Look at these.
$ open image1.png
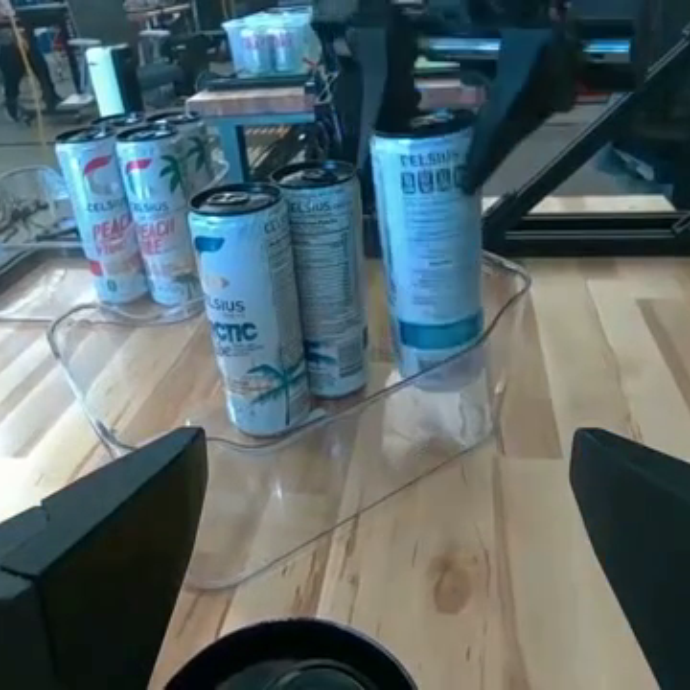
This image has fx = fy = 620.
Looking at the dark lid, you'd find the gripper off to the right in this shot.
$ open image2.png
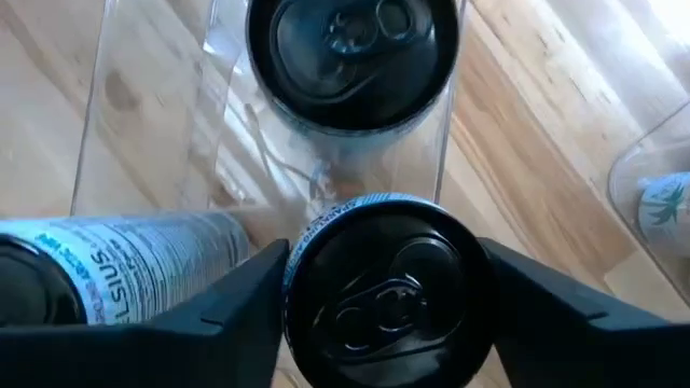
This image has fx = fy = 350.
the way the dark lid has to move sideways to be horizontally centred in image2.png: right.
